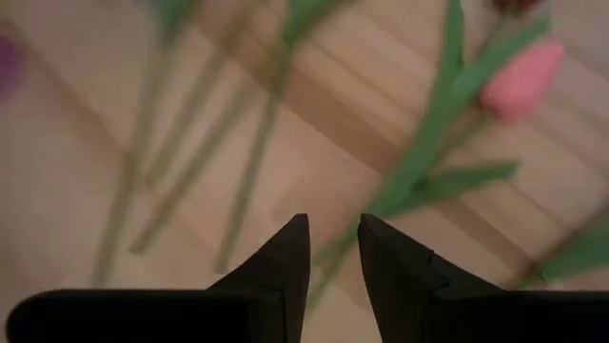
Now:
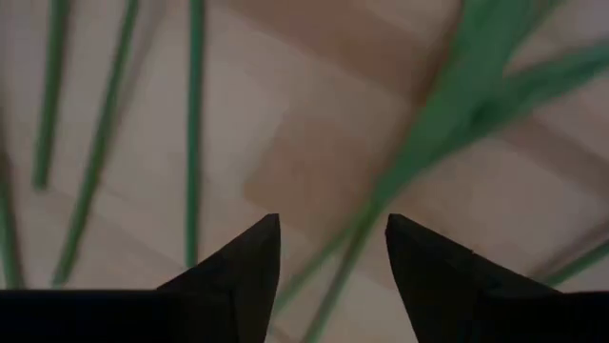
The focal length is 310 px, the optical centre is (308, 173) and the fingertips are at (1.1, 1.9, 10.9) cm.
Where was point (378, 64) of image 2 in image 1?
[364, 149]
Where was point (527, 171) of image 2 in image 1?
[454, 234]
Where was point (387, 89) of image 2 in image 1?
[368, 165]
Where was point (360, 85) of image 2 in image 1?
[351, 159]
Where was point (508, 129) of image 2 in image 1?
[443, 203]
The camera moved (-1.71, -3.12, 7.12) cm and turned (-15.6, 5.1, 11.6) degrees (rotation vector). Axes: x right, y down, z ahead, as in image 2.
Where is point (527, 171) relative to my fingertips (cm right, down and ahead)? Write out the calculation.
Same point in image 1: (454, 234)
Lens distortion: small
With the camera's turn undone = (454, 234) rotated by (15.6, -5.1, -11.6) degrees = (422, 122)
Parallax in x = 422 - 527 = -105 px
Pixels from centre = 422 - 308 = 114 px
Depth = (focal length · move right - pixels from centre · move ahead) / parallax = (310 · (-1.71) - 114 · 7.12) / (-105) = (-530.1 - 811.68) / (-105) = -1341.78 / (-105) = 12.8 cm
Right of the camera ≈ 9.2 cm
Down from the camera ≈ -0.1 cm
Offset = (right, down, depth) - fingertips = (9.2, -0.1, 12.8) - (1.1, 1.9, 10.9) = (8.1, -2.0, 1.9) cm
Between the fingers? no
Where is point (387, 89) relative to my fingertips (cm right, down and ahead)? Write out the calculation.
Same point in image 1: (368, 165)
Lens distortion: small
With the camera's turn undone = (368, 165) rotated by (15.6, -5.1, -11.6) degrees = (330, 69)
Parallax in x = 330 - 387 = -57 px
Pixels from centre = 330 - 308 = 22 px
Depth = (focal length · move right - pixels from centre · move ahead) / parallax = (310 · (-1.71) - 22 · 7.12) / (-57) = (-530.1 - 156.64) / (-57) = -686.74 / (-57) = 12.0 cm
Right of the camera = (x - centre x) · depth / focal length = (387 - 308) · 12.0 / 310 = 3.1 cm
Down from the camera = (y - centre y) · depth / focal length = (89 - 173) · 12.0 / 310 = -3.3 cm
Offset = (right, down, depth) - fingertips = (3.1, -3.3, 12.0) - (1.1, 1.9, 10.9) = (2.0, -5.2, 1.1) cm
Between the fingers? no
